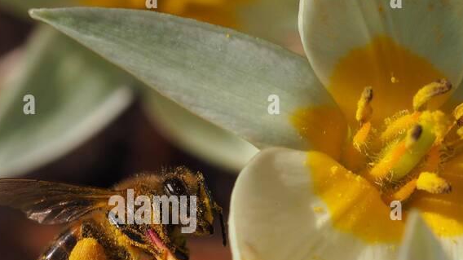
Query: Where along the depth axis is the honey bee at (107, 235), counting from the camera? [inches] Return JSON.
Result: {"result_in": 4.5}
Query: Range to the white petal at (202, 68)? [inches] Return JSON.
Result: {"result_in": 3.9}
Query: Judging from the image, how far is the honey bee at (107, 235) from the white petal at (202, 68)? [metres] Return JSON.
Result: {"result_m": 0.018}
